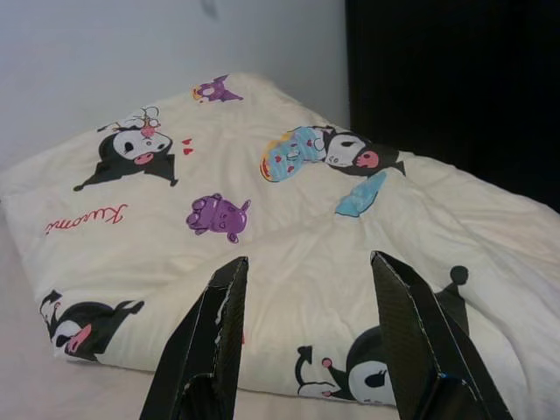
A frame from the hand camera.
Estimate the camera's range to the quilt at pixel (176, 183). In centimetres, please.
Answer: Close to 66.1 cm.
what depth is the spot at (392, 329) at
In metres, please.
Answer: Depth: 0.096 m.
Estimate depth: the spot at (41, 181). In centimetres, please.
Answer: About 71.3 cm.
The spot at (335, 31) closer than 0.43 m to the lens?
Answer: No.
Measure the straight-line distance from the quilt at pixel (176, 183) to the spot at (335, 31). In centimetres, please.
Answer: Best guess: 71.5 cm.
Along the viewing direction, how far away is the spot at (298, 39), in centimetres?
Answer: Its depth is about 98.6 cm.
